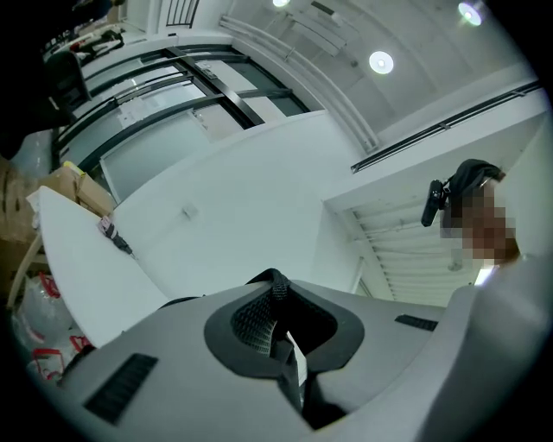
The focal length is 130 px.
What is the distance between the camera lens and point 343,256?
1653 millimetres

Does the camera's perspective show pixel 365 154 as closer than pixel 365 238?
No

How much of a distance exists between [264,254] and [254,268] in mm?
149

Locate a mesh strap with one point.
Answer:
[258, 318]

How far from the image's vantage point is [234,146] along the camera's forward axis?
3.764 feet

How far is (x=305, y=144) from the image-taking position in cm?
170.2

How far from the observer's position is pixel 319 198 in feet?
5.22

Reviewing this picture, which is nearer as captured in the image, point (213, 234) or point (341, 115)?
point (213, 234)

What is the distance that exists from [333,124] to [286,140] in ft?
6.06

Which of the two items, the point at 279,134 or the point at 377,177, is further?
the point at 279,134

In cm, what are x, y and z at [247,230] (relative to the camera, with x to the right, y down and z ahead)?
(-25.7, 9.0, 108.1)

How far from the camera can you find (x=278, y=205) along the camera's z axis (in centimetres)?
128.1

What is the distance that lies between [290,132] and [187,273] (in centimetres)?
197.5

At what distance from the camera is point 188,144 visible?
1.29m

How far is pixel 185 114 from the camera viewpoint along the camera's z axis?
1310mm

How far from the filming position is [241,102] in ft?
5.35

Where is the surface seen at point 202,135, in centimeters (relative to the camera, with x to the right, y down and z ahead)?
(-98.8, -111.0, 139.6)

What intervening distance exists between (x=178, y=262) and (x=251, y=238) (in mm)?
597
